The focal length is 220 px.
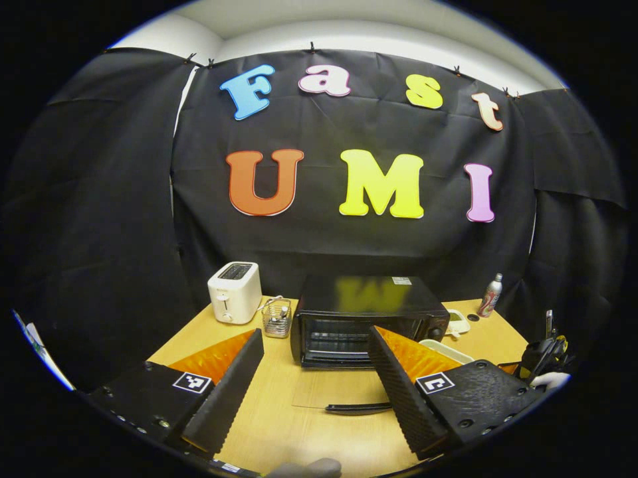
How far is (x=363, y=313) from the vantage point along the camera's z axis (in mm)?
359

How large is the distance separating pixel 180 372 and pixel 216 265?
827mm

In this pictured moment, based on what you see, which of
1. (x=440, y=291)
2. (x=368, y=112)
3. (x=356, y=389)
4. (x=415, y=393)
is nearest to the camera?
(x=415, y=393)

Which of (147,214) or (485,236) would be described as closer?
(147,214)

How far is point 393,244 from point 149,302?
970mm

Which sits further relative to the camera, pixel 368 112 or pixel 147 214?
pixel 368 112

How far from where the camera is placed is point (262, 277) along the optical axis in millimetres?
800

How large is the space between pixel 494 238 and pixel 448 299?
378 mm

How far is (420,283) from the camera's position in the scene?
0.48m

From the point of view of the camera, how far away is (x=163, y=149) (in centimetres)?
59.2

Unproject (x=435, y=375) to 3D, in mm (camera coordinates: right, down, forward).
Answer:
(52, 69, 65)

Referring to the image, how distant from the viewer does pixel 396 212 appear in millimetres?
755

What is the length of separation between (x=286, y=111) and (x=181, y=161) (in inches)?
19.30

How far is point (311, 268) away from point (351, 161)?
0.48 metres

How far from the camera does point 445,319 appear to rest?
1.094 feet

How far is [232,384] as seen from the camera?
0.248ft

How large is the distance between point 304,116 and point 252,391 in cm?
96.5

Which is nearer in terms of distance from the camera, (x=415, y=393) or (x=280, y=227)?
(x=415, y=393)

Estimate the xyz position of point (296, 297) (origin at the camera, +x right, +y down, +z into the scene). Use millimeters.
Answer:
(-92, 262, 810)

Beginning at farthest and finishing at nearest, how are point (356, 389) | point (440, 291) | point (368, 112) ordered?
point (440, 291)
point (368, 112)
point (356, 389)

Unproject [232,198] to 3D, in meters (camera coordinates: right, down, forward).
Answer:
(-0.329, -0.176, 0.752)

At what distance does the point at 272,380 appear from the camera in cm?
34.9

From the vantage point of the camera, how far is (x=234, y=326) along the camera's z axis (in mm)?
524
